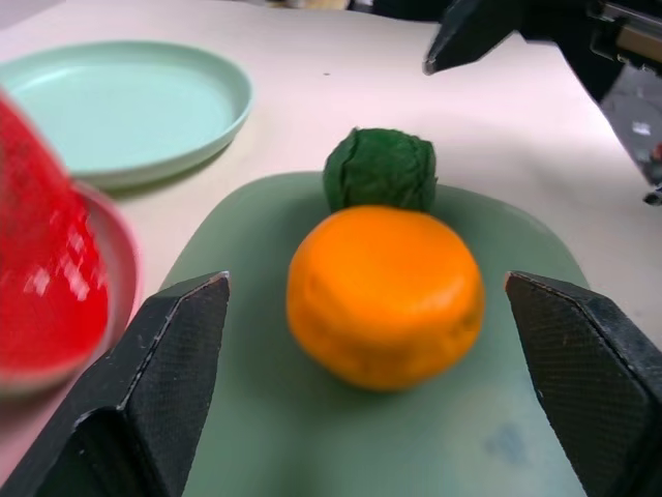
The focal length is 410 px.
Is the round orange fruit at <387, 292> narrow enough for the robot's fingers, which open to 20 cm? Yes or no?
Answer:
Yes.
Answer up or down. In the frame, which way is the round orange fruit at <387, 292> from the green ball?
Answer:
Down.
